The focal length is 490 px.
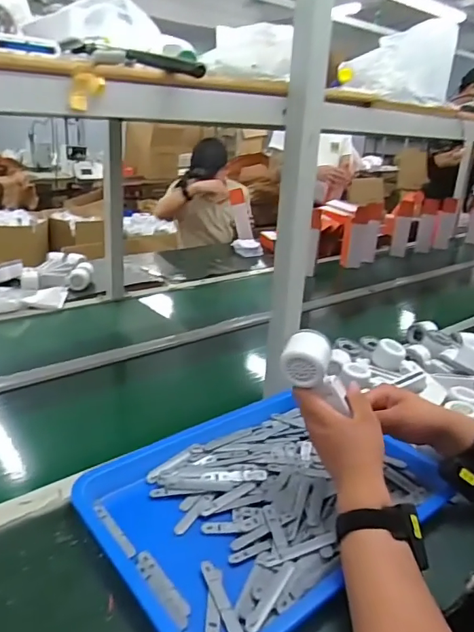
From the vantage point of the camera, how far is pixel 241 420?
0.861m

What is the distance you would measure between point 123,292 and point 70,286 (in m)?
0.175

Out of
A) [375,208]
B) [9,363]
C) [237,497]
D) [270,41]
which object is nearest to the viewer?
[237,497]

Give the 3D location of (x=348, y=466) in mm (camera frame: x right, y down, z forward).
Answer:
(127, 172, 563)

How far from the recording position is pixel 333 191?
254.8 cm

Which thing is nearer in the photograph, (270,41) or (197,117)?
(197,117)

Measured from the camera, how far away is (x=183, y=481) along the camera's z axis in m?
0.691

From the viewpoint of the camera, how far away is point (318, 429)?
23.63 inches

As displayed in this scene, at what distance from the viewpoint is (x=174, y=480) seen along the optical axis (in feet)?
2.272

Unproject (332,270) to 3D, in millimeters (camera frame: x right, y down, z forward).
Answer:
(401, -193, 2075)

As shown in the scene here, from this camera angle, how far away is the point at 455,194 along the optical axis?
263.5cm

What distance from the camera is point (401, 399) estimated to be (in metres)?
0.699

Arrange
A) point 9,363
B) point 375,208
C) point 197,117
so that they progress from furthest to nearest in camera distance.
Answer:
point 375,208, point 9,363, point 197,117

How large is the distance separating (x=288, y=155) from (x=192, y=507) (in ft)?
1.789

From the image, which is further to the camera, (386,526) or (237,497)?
(237,497)

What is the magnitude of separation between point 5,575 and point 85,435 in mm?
1337

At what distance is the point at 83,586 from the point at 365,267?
1805 millimetres

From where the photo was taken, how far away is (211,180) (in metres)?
2.338

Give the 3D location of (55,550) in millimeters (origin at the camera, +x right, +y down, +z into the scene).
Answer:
(-226, 291, 595)

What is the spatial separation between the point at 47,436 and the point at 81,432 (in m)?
0.134

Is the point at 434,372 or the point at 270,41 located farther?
the point at 434,372

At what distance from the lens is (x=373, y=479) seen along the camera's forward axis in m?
0.554

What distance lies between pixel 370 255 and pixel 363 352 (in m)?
1.032
